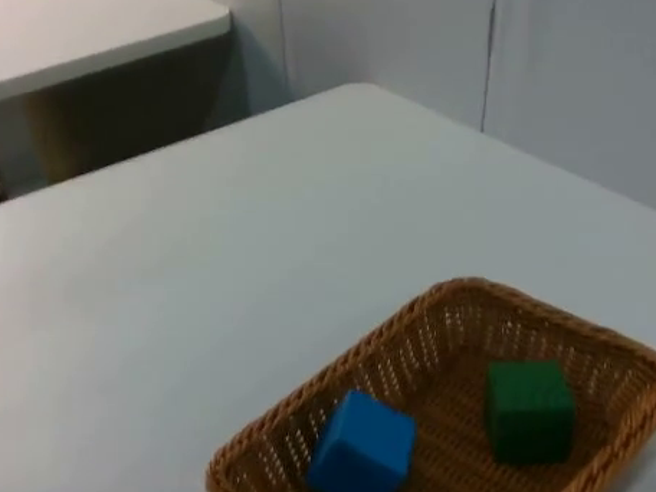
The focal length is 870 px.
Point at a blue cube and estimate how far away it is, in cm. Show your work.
Position in the image: (361, 458)
Opposite edges: (322, 433), (405, 476)
Apparent size = √((405 - 322)² + (476 - 433)²) = 93 px
True size ≈ 6.1 cm
Depth = focal length · true size / apparent size = 870 · 6.1 / 93 = 57.1 cm
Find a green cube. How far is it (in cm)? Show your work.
Position in the image: (528, 396)
Opposite edges: (530, 361), (530, 463)
Apparent size = 463 - 361 = 102 px
True size ≈ 7.0 cm
Depth = focal length · true size / apparent size = 870 · 7.0 / 102 = 59.7 cm
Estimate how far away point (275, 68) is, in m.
1.30
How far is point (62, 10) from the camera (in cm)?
133.9
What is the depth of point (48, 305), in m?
0.78
